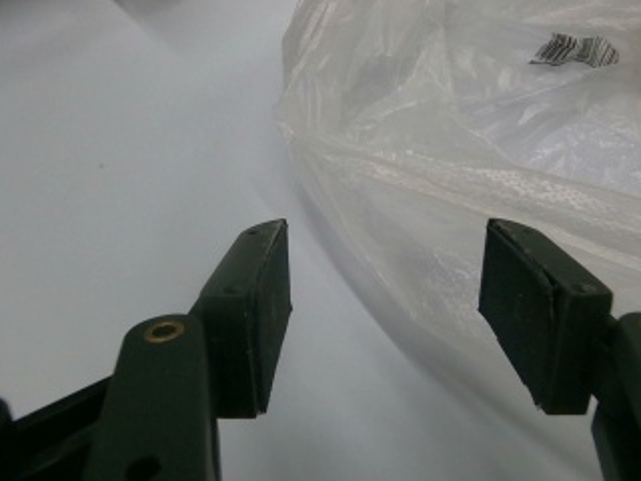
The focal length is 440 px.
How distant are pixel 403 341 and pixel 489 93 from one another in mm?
117

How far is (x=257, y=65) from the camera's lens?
23.4 cm

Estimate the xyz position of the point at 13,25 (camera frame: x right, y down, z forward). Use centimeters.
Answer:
(-19.7, -13.9, 29.9)

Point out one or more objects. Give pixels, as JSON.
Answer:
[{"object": "thin clear plastic bag", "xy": [559, 159]}]

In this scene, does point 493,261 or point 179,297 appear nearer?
point 493,261

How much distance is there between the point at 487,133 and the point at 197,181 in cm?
12.8

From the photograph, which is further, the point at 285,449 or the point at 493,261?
the point at 285,449

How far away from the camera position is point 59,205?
0.692ft

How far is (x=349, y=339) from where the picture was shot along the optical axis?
148 mm

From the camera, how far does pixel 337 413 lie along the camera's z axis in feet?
0.45

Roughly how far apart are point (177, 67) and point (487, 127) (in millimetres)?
171

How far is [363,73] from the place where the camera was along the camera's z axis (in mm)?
186

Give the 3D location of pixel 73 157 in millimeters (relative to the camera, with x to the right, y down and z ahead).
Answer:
(-122, -41, 226)

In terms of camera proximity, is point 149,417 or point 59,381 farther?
point 59,381

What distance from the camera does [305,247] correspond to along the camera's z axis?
171mm

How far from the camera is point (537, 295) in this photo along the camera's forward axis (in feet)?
0.25

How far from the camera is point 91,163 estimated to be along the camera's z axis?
8.72 inches
